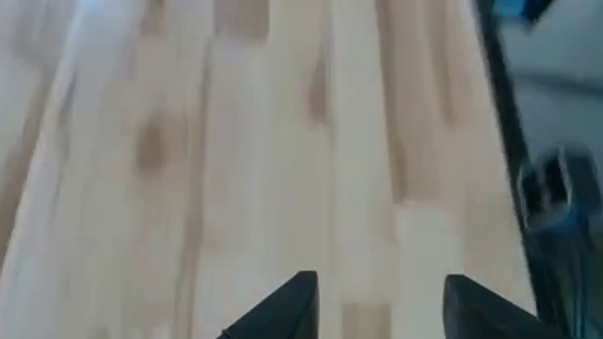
Question: How far is the point at (229, 206) from me, looking through this camera in centimetres?
Answer: roughly 30.4 cm

Question: Report the point-to-point distance between the point at (518, 323) and the point at (287, 38). Answer in centimetres.
Answer: roughly 33.4 cm

Question: Which is the more distant of the point at (67, 317) and the point at (287, 38)?
Answer: the point at (287, 38)

Question: Distance of the point at (453, 256) from the lens in centimetres?
Answer: roughly 31.3 cm

Question: Camera-to-point at (518, 323) range in centimetres?
Answer: roughly 7.6 cm

Question: What's the range from the camera to the point at (306, 303) in centimetres?
Answer: roughly 8.5 cm

Question: What depth does the camera see the point at (59, 124) at in centimetres?
Answer: roughly 31.3 cm

